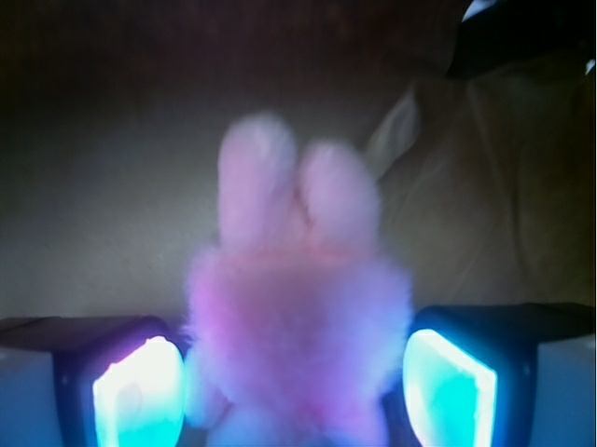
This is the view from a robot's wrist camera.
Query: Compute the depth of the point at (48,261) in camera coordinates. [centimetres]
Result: 7.3
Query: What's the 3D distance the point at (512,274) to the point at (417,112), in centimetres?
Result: 5.4
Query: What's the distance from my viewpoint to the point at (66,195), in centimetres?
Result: 7.6
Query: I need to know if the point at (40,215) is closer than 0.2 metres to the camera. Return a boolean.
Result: True
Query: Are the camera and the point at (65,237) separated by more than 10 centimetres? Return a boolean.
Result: False
